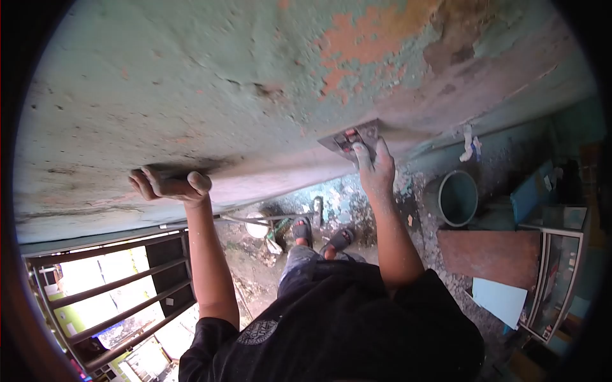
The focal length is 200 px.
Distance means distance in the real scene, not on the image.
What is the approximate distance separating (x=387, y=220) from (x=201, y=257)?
1.153 ft

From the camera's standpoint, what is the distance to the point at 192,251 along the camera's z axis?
30.8 cm

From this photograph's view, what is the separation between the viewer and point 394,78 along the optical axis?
0.149 meters

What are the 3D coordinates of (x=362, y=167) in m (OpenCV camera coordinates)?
(0.083, -0.031, 0.322)

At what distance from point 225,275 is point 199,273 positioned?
53 mm

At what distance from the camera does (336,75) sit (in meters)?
0.134

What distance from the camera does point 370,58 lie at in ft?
0.378

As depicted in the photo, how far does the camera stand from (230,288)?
339mm

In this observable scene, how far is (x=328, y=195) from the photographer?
1.422 meters

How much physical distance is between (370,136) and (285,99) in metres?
0.178

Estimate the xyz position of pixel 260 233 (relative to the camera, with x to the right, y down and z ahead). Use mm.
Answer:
(-391, 345, 1374)

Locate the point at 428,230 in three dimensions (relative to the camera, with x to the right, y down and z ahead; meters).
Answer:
(0.899, 0.345, 1.314)

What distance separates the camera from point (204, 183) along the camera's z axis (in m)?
0.240

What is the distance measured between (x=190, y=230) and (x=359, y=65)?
1.176 ft

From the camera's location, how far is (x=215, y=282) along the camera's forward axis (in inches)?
11.89

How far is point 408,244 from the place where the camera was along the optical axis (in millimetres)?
345

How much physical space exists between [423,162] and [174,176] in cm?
152.9

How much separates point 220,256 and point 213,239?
0.039 m
